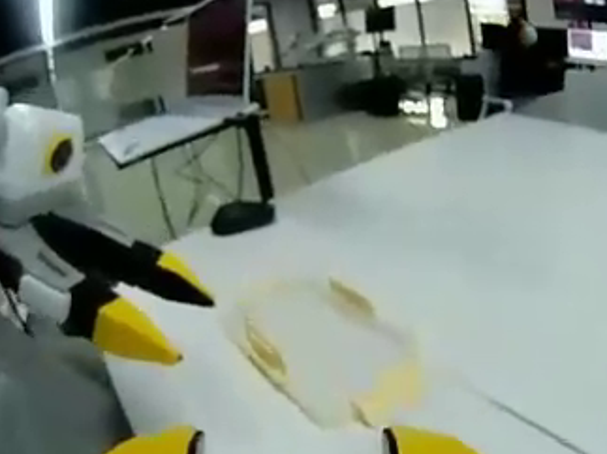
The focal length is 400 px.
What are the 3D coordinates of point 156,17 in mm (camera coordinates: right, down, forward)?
(-2000, -2944, 4731)

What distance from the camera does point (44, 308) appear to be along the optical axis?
0.182 meters

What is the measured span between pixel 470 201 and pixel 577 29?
286.3 cm

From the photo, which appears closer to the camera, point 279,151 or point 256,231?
point 256,231

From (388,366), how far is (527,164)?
582 mm

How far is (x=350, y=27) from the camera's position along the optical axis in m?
5.049

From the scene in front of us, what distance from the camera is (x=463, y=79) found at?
12.234 feet

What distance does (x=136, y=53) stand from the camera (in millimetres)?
4693

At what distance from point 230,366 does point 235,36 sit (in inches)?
23.21

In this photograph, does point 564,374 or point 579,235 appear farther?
point 579,235

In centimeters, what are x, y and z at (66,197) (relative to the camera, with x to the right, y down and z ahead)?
(-16.0, -2.1, 23.7)

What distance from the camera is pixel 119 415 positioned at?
0.971 ft

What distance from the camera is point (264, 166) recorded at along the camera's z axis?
92.9 cm

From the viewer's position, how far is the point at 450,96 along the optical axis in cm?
445.8

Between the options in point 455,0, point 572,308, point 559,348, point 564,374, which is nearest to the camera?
point 564,374

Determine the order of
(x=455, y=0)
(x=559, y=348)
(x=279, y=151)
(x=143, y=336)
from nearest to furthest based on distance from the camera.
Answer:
(x=143, y=336)
(x=559, y=348)
(x=279, y=151)
(x=455, y=0)

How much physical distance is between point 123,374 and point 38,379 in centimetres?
10.7

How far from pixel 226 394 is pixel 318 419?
0.270 ft

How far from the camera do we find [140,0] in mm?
4590

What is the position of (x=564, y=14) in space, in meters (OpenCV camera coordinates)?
(1.945, -1.597, 2.173)

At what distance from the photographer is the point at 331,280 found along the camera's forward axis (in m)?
0.381

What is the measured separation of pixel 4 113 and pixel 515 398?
15.69 inches

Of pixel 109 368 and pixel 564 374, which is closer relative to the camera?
pixel 564 374
